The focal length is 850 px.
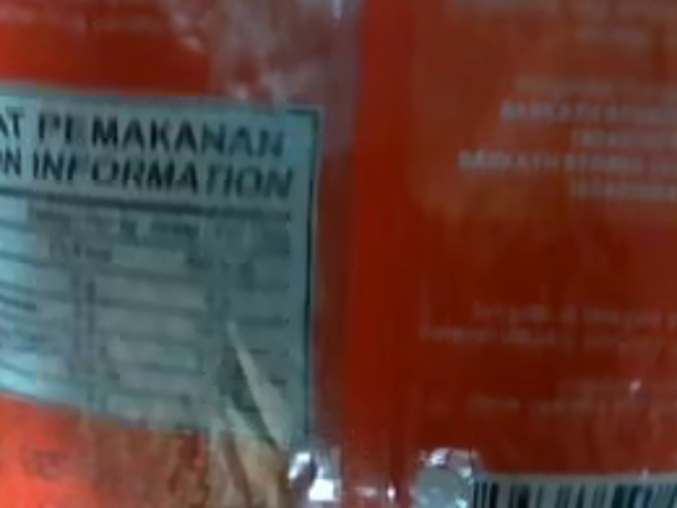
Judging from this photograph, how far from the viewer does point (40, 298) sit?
76 millimetres

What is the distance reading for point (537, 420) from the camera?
0.07 m

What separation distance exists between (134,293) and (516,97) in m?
0.04

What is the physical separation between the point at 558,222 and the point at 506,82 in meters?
0.01

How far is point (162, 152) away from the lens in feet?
0.23

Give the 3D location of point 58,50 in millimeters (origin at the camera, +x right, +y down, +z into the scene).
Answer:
(-22, -16, 70)

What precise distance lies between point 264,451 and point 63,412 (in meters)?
0.02

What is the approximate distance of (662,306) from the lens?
0.231 ft

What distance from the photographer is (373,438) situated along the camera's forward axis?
76mm

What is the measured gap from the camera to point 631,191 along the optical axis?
0.07 m

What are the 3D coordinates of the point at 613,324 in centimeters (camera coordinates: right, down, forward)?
(2.3, 0.6, 7.1)

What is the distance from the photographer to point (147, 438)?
7.8 centimetres

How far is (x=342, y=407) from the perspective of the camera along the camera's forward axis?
7.5 cm

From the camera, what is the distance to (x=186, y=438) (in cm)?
7.8

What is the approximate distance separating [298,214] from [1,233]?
0.087 feet

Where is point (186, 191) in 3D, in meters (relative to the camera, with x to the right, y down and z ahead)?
(-0.013, -0.005, 0.071)
